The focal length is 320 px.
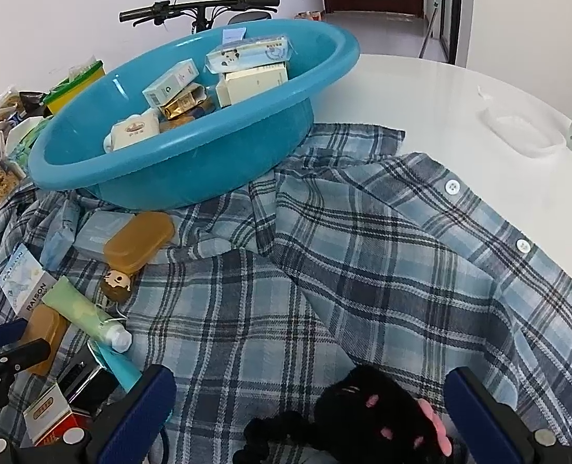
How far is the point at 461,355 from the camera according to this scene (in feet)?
0.50

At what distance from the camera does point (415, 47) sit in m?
2.32

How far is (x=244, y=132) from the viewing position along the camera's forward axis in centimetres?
20.8

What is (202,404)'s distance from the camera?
0.16 m

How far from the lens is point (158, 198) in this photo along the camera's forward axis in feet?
0.78

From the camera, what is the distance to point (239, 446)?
0.456 feet

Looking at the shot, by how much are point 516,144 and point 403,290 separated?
0.23 meters

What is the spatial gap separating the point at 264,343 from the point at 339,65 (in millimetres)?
188

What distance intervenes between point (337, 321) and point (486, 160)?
21.2 cm

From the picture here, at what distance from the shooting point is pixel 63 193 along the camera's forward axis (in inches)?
11.69

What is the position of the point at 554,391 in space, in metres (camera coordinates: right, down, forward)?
(0.162, 0.090, 0.123)

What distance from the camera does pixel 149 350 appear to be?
0.19 metres

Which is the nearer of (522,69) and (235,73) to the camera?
(235,73)

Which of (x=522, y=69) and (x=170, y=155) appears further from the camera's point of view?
(x=522, y=69)

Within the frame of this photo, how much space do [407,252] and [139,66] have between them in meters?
0.40

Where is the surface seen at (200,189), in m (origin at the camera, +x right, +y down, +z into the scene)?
(-0.066, -0.034, 0.238)

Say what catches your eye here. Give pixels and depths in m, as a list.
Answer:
- amber box (45, 324): 0.202 m
- black plush scrunchie (377, 427): 0.110 m

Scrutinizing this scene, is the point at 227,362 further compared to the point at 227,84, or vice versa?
the point at 227,84
